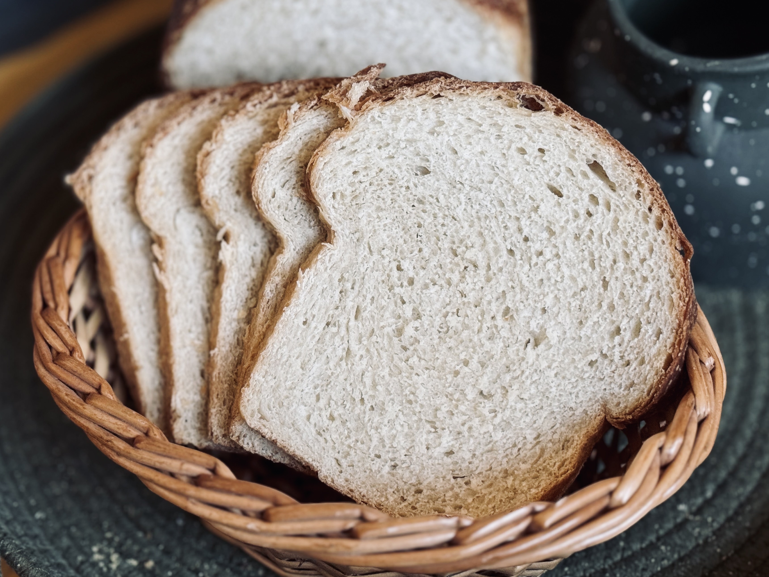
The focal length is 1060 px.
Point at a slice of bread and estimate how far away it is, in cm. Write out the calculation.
Position in the image: (474, 301)
Edge pixels: (335, 485), (600, 128)
Span in pixels = √((600 − 335)² + (485 − 128)²) = 445 px
Physical span ≈ 12.0 cm
Distance = focal length × physical span / span in pixels = 1060 × 12.0 / 445 = 28.6 cm
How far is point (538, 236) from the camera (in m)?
0.28
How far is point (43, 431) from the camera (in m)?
0.34
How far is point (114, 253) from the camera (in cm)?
31.8
